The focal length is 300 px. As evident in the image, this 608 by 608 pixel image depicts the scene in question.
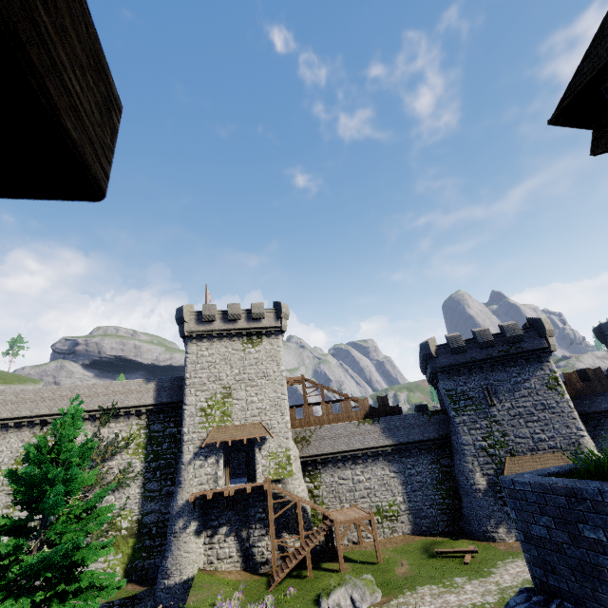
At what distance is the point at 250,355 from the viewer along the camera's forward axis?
103 feet

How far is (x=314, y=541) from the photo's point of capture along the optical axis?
74.7ft

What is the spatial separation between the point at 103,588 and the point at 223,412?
58.4 ft

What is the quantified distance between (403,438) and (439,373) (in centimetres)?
738

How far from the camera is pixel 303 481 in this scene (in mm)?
28156

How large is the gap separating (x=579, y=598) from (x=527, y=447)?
26842 mm

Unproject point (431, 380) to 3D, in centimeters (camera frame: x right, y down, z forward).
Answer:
(1510, 904, 3594)

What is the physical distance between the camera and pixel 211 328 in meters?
31.5

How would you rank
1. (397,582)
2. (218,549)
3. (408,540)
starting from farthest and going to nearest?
(408,540)
(218,549)
(397,582)

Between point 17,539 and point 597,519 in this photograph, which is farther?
point 17,539

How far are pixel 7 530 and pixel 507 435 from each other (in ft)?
109

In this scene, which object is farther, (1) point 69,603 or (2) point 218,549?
(2) point 218,549

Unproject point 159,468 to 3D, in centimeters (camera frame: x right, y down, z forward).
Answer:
(-1352, 1538, 2836)

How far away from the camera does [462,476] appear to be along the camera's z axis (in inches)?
1068

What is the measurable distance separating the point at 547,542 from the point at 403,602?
17.7 meters

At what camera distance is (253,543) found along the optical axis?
2455cm

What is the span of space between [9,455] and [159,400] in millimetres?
12618

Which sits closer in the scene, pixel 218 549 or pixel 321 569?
pixel 321 569

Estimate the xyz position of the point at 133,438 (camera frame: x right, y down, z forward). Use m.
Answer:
(-16.18, 12.75, 28.84)

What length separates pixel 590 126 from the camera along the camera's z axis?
571 centimetres

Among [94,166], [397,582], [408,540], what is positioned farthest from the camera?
[408,540]

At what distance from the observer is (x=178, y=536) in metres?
23.8

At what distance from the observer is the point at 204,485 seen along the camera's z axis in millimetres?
25953
